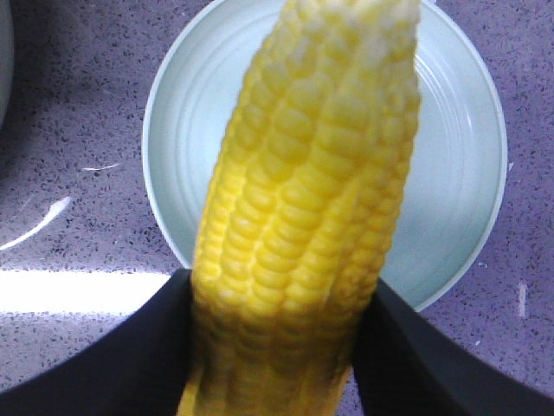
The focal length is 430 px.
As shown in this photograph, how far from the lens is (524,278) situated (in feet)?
0.890

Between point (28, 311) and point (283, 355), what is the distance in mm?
197

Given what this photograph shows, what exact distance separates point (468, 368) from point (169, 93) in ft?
0.648

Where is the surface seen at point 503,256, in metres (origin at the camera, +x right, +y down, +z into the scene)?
(0.140, 0.038, 0.270)

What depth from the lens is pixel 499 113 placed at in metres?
0.242

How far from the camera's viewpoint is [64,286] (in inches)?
9.47

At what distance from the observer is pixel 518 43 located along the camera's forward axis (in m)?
0.279

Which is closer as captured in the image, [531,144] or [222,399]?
[222,399]

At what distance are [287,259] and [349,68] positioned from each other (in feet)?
0.131

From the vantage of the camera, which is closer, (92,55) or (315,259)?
(315,259)

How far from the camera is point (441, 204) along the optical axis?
252 mm

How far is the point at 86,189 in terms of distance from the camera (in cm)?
24.4

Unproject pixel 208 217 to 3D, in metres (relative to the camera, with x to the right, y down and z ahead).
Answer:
(-0.016, 0.005, 0.101)

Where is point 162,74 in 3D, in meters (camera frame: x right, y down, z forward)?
(-0.059, -0.062, 0.223)

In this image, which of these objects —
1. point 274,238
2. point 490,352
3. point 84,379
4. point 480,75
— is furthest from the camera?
point 490,352

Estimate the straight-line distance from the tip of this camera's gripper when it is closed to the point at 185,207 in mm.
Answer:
126

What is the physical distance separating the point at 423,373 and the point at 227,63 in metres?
0.208

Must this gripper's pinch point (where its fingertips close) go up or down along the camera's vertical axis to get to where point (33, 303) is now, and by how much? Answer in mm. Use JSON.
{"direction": "down", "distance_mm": 29}

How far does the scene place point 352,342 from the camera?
87mm

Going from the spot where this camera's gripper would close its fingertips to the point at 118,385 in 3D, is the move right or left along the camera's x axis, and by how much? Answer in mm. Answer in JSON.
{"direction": "left", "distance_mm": 24}

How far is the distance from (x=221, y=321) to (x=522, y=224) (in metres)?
0.241

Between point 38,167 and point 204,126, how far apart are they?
9.5 cm

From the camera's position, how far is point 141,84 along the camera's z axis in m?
0.250

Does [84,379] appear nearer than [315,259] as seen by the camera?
Yes

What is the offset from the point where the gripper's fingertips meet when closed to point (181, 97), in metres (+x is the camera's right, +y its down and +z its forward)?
(-0.052, -0.083, 0.114)

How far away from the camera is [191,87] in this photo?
9.34 inches

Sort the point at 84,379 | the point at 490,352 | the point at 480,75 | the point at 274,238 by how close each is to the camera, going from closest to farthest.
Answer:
the point at 84,379 < the point at 274,238 < the point at 480,75 < the point at 490,352
